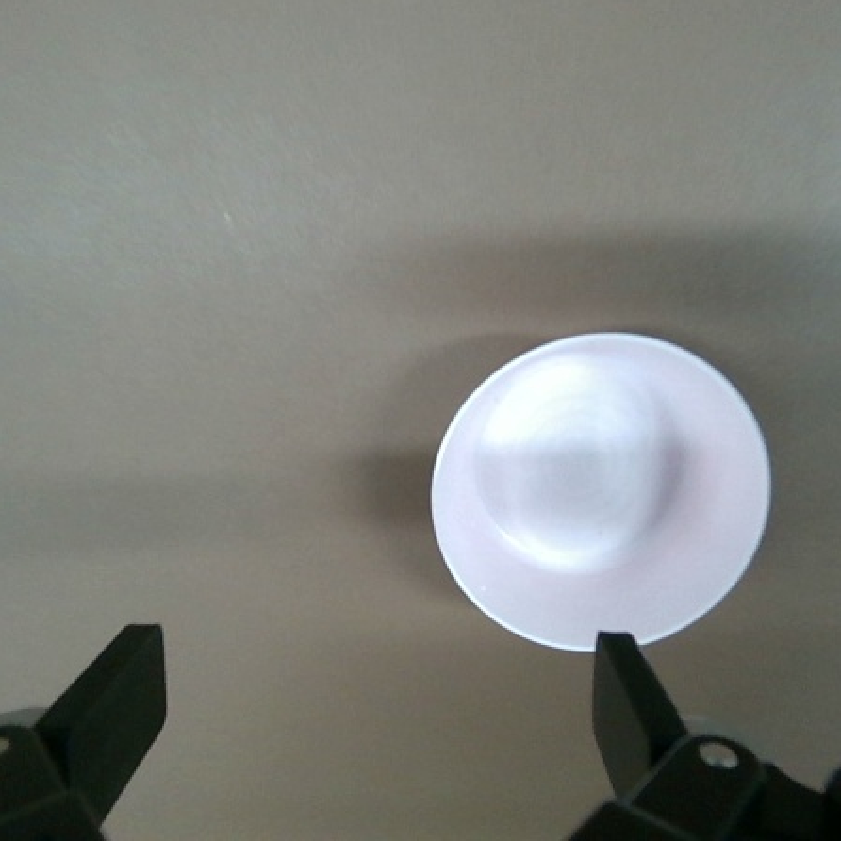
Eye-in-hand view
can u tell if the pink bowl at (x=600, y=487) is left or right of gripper right
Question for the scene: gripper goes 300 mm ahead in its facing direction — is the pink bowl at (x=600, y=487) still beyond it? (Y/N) N
